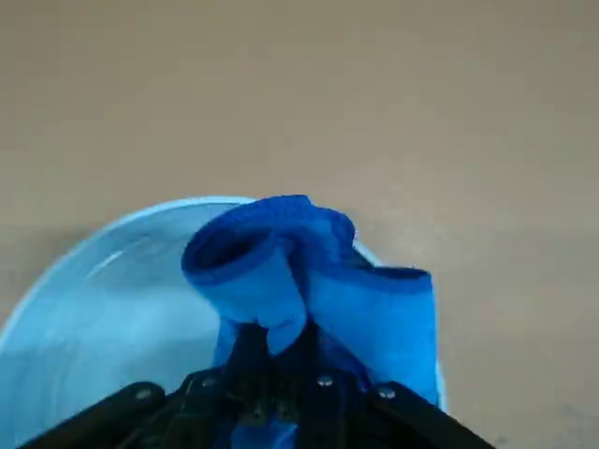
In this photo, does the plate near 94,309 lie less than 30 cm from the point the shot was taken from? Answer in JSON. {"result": true}
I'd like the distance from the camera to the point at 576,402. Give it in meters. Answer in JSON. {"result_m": 0.187}
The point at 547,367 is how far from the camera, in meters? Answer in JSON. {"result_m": 0.188}
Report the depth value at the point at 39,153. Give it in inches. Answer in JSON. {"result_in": 7.3}
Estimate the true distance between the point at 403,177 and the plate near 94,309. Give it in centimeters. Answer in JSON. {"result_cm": 16.7}
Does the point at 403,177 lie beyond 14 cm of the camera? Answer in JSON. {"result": true}
